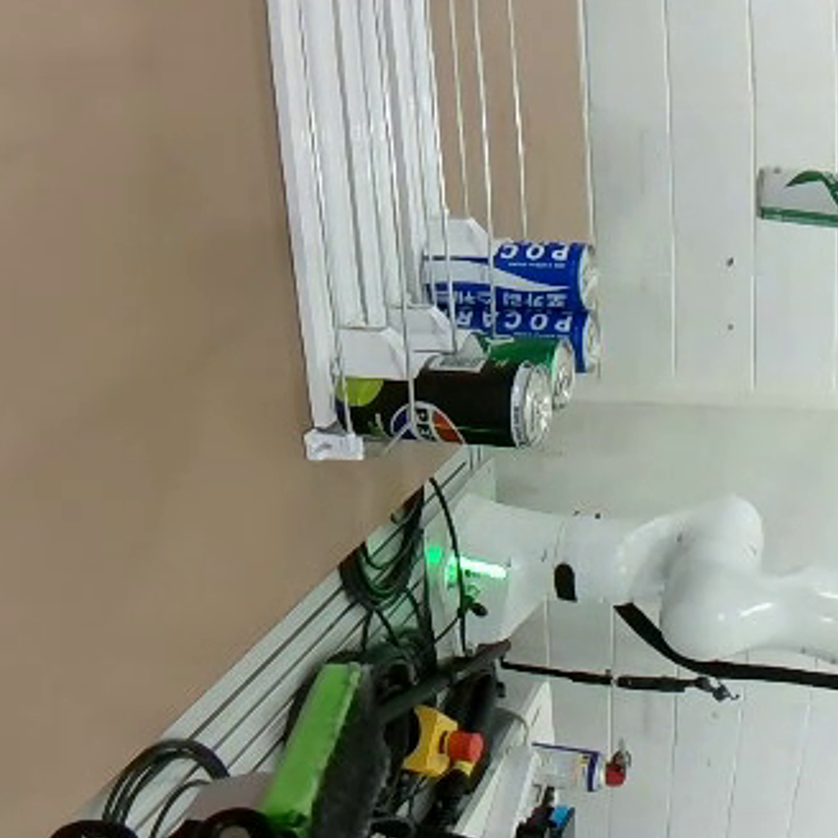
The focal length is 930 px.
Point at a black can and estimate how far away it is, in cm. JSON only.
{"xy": [476, 402], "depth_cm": 56.4}
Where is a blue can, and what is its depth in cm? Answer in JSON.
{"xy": [537, 274], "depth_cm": 70.1}
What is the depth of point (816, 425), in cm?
199.5
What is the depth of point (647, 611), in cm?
121.0
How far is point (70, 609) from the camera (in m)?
0.404
